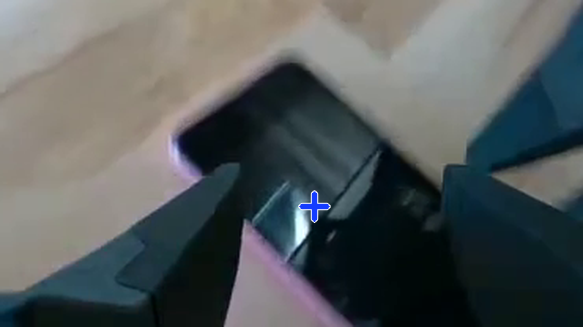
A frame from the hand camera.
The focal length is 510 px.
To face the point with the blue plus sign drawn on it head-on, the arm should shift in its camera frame down.
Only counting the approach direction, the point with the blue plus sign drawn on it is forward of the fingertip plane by 0.065 metres.
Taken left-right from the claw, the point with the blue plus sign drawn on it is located 0.003 metres left.
